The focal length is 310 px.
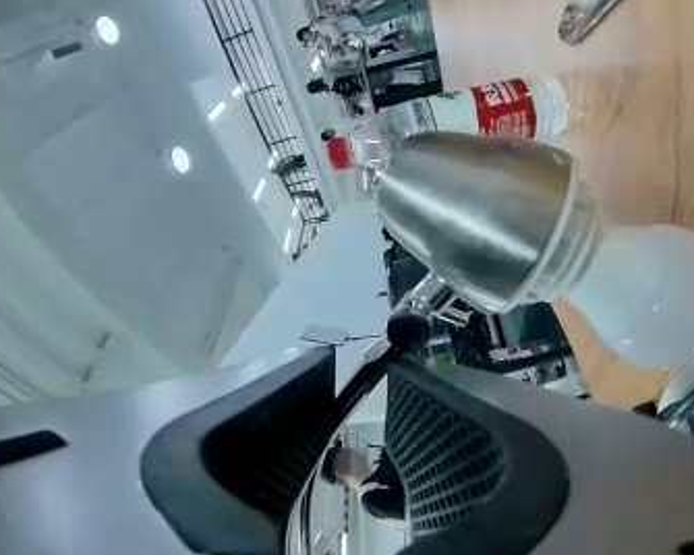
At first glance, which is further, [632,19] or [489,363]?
[489,363]

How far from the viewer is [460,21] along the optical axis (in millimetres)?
389

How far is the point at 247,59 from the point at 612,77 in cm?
601.9

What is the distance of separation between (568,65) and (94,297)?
7.028 feet

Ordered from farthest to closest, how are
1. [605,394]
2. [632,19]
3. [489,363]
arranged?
1. [489,363]
2. [605,394]
3. [632,19]

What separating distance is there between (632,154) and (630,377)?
20.0 centimetres

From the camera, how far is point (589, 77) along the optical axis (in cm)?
16.8

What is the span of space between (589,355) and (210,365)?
269.8 centimetres

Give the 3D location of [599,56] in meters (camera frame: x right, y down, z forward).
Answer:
(0.183, -0.150, 0.147)

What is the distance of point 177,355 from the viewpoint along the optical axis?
216.7 centimetres

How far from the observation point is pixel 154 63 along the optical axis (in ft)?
13.57

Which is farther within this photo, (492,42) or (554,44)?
(492,42)

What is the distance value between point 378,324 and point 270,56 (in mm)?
4625

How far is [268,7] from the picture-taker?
149.83 inches

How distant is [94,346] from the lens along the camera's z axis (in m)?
1.74

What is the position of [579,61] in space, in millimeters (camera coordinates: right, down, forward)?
(186, -164, 170)

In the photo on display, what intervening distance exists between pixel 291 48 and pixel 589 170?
5687 millimetres

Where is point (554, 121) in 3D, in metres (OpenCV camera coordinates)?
(0.183, -0.131, 0.217)

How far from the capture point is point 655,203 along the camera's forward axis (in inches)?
5.87

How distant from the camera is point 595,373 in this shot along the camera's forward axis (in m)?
0.29

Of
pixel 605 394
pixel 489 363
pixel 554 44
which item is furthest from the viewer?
pixel 489 363

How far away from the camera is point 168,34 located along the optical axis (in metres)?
4.00
